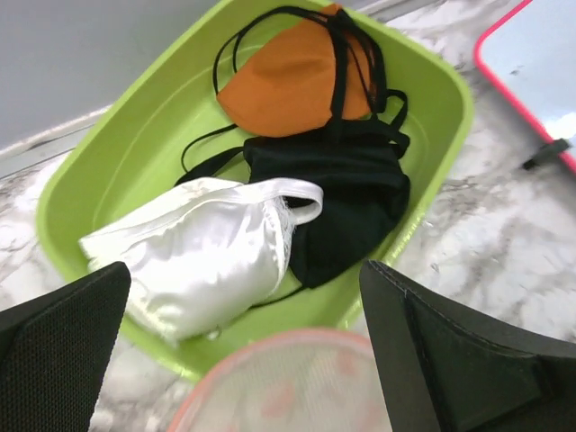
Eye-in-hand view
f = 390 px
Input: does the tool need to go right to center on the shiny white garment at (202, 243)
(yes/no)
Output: no
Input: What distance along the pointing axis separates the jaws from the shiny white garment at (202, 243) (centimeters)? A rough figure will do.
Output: 10 cm forward.
